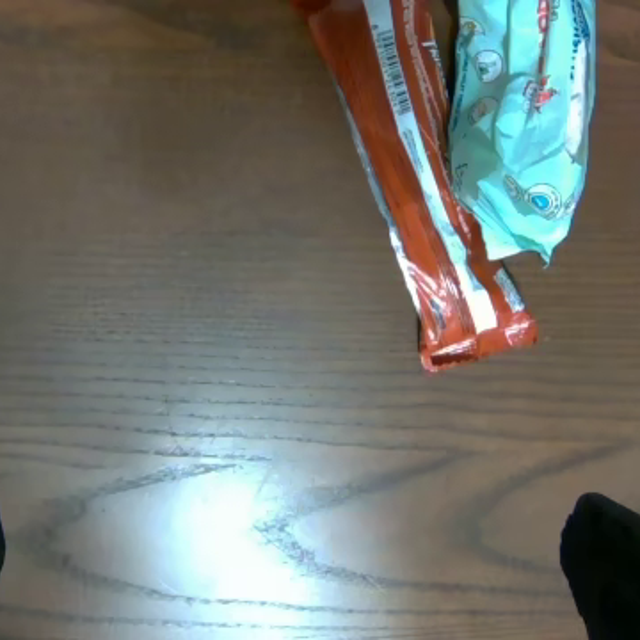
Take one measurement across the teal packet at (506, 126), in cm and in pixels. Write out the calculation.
Real span ≈ 5.2 cm
Edges: (451, 123), (587, 132)
Apparent span = √((587 - 451)² + (132 - 123)²) = 136 px
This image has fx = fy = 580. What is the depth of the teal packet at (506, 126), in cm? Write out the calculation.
Depth = focal length × real span / apparent span = 580 × 5.2 / 136 = 22.2 cm
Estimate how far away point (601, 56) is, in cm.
25.1
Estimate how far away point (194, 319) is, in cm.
25.3
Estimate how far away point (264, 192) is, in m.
0.246
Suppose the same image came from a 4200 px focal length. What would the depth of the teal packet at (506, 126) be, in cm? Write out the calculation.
Depth = focal length × real span / apparent span = 4200 × 5.2 / 136 = 160.6 cm
